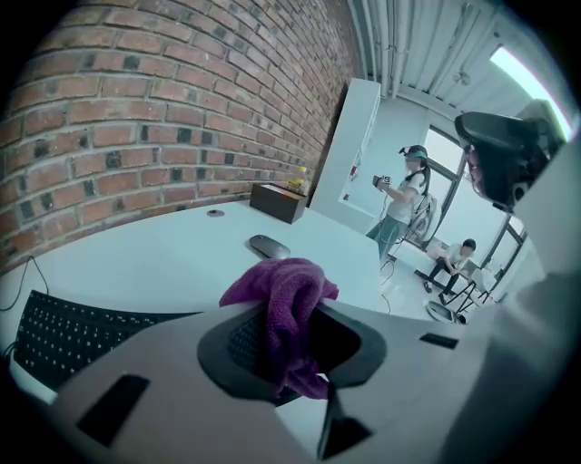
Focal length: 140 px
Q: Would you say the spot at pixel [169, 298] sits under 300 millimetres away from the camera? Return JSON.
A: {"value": true}
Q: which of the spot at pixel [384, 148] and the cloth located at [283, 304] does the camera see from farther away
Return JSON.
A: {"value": "spot at pixel [384, 148]"}
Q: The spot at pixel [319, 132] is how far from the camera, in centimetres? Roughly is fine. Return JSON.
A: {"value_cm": 93}
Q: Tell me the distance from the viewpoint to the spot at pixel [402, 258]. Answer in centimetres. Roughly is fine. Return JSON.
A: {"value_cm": 210}
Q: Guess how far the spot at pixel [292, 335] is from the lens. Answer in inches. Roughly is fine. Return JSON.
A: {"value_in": 3}
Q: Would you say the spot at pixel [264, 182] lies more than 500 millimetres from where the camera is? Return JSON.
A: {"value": true}
